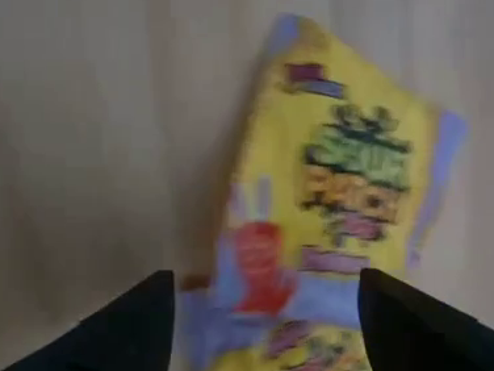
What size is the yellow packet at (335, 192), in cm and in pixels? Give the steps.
Actual size ≈ 7.8 cm
Endpoints: (298, 318), (374, 65)
Size in pixels = √((374 − 298)² + (318 − 65)²) = 264 px
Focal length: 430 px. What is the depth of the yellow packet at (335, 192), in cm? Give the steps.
Distance from the camera = focal length × actual size / size in pixels = 430 × 7.8 / 264 = 12.7 cm
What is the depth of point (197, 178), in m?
0.114
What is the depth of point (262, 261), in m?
0.119
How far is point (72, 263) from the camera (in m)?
0.104
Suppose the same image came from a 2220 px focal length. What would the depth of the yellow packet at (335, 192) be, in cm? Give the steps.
Distance from the camera = focal length × actual size / size in pixels = 2220 × 7.8 / 264 = 65.6 cm
